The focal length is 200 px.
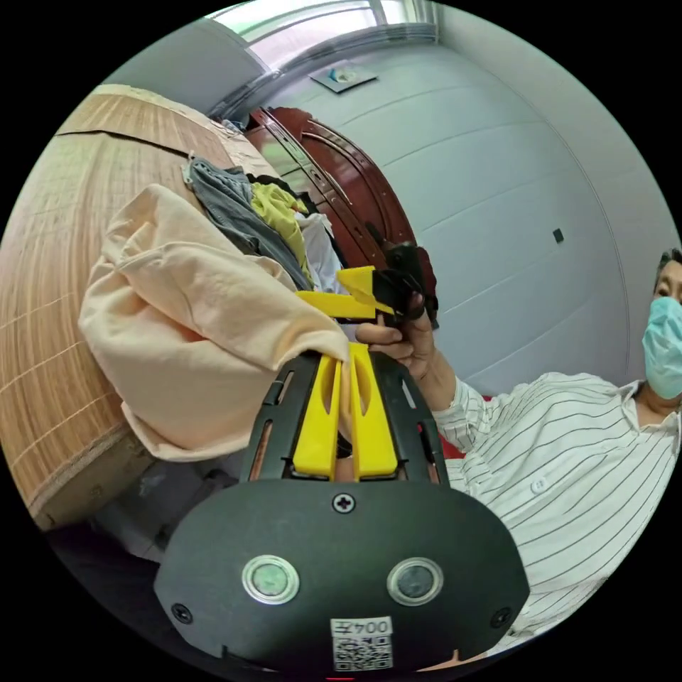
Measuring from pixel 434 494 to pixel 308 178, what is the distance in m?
1.731

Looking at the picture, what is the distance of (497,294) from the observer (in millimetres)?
1382

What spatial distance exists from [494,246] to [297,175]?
1.674 meters

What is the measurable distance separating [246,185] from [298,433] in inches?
31.97

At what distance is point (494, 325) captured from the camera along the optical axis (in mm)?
1470

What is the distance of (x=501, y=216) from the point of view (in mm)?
1154

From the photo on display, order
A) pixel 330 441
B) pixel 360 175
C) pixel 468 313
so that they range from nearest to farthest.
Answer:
pixel 330 441 → pixel 360 175 → pixel 468 313

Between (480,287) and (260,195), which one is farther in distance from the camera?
(480,287)

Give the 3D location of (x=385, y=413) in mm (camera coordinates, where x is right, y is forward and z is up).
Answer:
(18, 81, -27)

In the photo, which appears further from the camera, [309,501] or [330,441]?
[330,441]

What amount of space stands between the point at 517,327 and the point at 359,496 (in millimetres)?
2108

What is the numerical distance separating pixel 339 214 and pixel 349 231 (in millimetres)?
147

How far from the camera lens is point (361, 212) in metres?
1.294

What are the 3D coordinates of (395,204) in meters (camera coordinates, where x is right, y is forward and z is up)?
(0.392, 1.272, 1.093)

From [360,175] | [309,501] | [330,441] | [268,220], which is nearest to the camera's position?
[309,501]

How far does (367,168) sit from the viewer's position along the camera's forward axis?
1.201m

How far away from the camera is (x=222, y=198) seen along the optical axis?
0.431 meters

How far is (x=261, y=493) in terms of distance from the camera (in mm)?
46

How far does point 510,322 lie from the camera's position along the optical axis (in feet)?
4.668

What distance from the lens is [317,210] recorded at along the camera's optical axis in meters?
1.143

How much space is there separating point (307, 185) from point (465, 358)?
1918mm

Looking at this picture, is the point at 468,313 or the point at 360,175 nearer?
the point at 360,175

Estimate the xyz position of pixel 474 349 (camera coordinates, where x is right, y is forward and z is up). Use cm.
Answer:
(117.4, 157.7, -1.8)
